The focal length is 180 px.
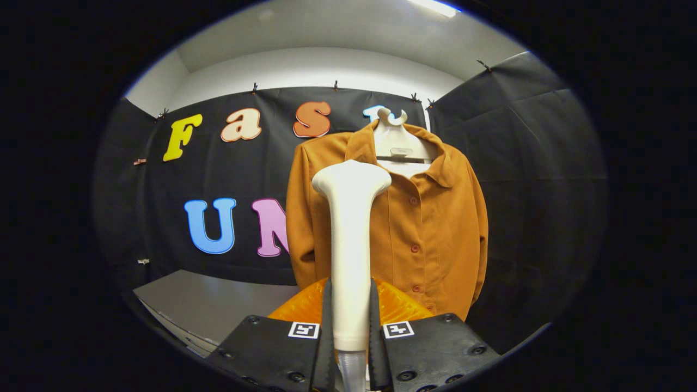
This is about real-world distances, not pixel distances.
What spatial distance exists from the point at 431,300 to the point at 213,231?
0.93m

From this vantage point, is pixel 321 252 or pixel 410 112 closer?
pixel 321 252

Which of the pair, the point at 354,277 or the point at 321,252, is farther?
the point at 321,252

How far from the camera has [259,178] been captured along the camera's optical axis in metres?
0.77

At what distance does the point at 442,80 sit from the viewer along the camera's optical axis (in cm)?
121.0

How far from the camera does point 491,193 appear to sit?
63.3cm

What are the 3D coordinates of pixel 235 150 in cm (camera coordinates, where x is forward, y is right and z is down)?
(73.0, -59.0, -30.8)

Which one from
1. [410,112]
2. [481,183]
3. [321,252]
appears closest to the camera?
[321,252]

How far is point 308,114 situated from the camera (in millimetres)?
853

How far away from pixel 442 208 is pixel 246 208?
0.80m

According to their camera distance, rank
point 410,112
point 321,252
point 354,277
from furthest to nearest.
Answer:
point 410,112, point 321,252, point 354,277

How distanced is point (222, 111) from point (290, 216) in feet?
3.22

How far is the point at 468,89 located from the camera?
643 mm

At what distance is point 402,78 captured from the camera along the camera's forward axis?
107.3cm

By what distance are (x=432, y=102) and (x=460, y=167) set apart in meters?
1.08

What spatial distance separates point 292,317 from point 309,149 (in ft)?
1.05

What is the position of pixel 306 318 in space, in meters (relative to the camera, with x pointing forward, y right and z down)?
(0.071, -0.023, 0.068)

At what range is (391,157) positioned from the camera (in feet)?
1.11

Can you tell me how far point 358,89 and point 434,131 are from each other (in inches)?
24.49

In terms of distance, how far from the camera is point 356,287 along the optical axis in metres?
0.11

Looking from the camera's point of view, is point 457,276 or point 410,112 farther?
point 410,112

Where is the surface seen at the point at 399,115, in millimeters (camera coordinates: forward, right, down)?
(1014, 315, -662)

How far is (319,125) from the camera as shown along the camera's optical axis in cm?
86.9
